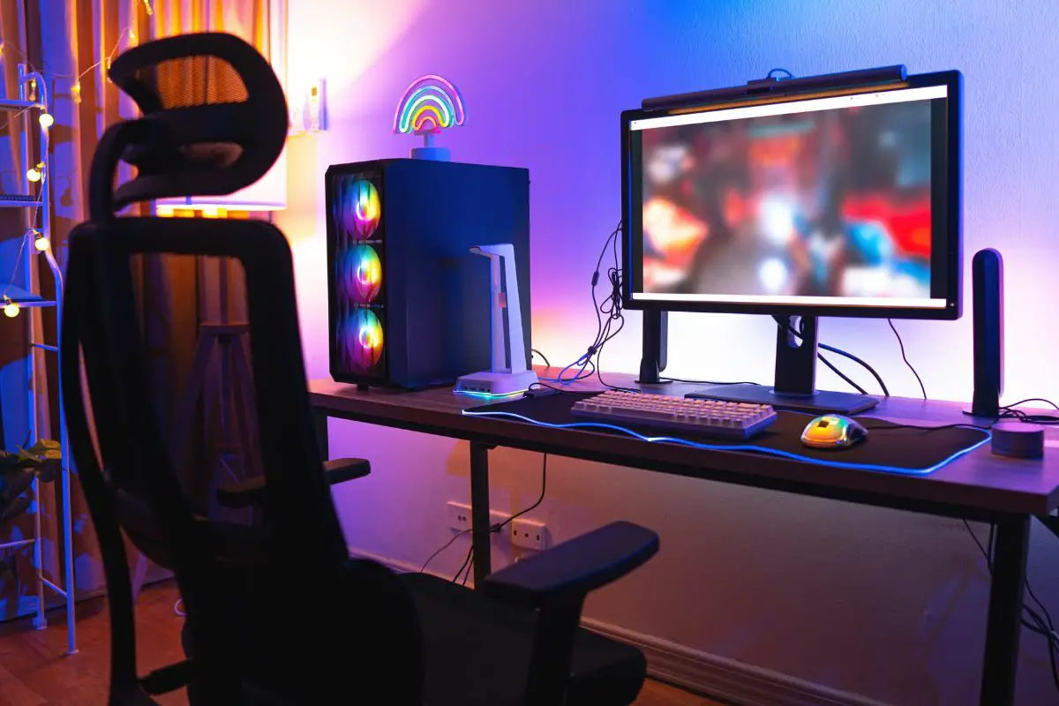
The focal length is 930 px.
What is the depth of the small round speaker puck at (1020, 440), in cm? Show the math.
Opposite edges: (990, 440), (1044, 440)
Real size ≈ 7.2 cm
Size in pixels = 1044 - 990 = 54 px
Depth = focal length × real size / size in pixels = 930 × 7.2 / 54 = 124.0 cm
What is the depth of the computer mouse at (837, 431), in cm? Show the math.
Opposite edges: (801, 433), (867, 433)
Real size ≈ 9.2 cm
Size in pixels = 867 - 801 = 66 px
Depth = focal length × real size / size in pixels = 930 × 9.2 / 66 = 129.6 cm
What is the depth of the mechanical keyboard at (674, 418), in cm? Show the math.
Opposite edges: (573, 405), (772, 423)
Real size ≈ 31.0 cm
Size in pixels = √((772 - 573)² + (423 - 405)²) = 200 px
Depth = focal length × real size / size in pixels = 930 × 31.0 / 200 = 144.2 cm
